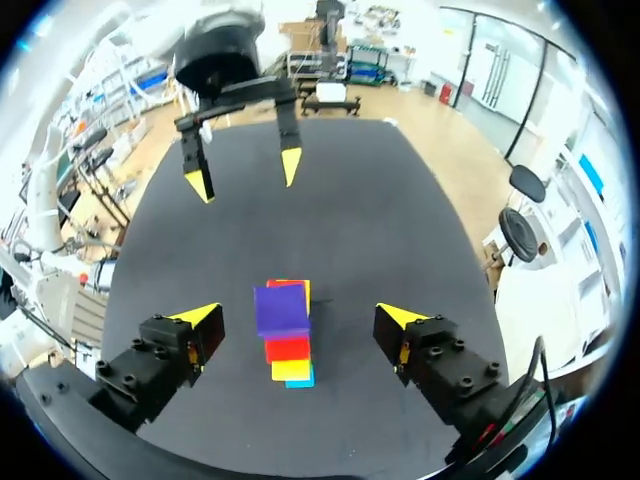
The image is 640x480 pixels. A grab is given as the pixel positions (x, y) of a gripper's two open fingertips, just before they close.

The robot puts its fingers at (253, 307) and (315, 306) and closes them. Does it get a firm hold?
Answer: Yes

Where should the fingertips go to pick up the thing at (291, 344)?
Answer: [[250, 324], [321, 318]]

